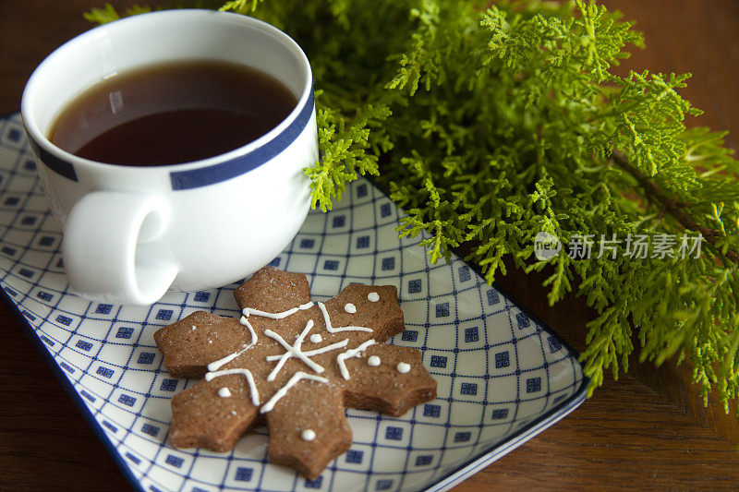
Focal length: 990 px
Q: How far is the brown cookie near (290, 367) from me, looking through this camera? Reply in plain English.
A: The depth is 0.298 m.
Q: How far is the white teacup from me, looking through this camera? Reply in plain English.
A: The depth is 0.287 m.
Q: How far is the cup handle from me, looking through this camera? Reply in plain English.
A: The depth is 0.277 m.
Q: How far is the surface at (12, 198) from me, looking through this camera? Reply in plain English.
A: The depth is 0.367 m.
Q: How far is the surface at (85, 174) from me, looking through this camera? Reply in plain English.
A: The depth is 0.284 m.
